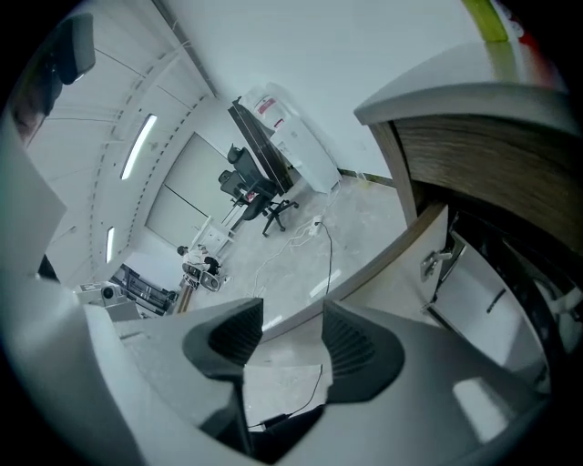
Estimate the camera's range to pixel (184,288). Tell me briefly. About 375 centimetres from the camera.
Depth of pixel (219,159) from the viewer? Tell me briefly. The depth is 307 centimetres.
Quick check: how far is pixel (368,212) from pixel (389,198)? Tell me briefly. roughly 19 centimetres
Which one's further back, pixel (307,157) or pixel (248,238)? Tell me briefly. That would be pixel (248,238).
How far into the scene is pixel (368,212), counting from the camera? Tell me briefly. 96 centimetres from the camera.
